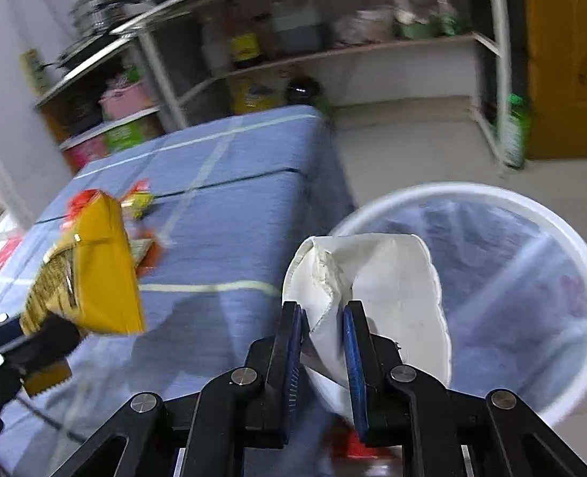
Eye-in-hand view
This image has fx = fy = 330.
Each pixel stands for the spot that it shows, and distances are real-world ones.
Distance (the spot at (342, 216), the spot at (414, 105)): 98 centimetres
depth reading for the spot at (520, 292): 26 centimetres
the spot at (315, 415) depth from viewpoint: 27 centimetres
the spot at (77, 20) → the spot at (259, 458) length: 146 centimetres
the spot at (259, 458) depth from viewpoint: 19 centimetres
